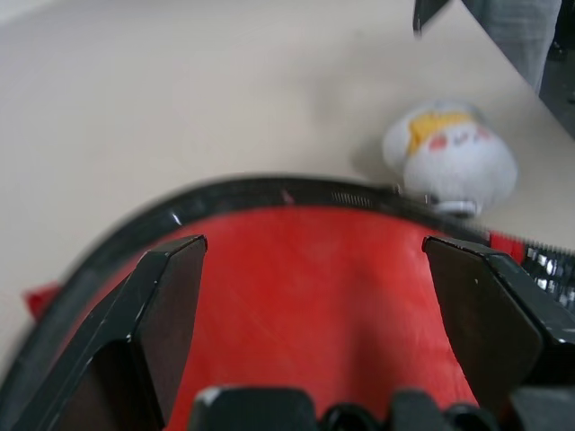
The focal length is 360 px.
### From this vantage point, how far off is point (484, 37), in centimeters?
34.1cm

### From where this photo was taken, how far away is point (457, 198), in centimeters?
16.7cm

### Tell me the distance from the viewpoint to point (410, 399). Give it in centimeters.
5.4cm

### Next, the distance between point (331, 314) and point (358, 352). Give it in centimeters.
1.8cm

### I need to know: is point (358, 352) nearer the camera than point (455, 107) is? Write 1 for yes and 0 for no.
1

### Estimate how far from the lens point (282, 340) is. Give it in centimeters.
13.2cm

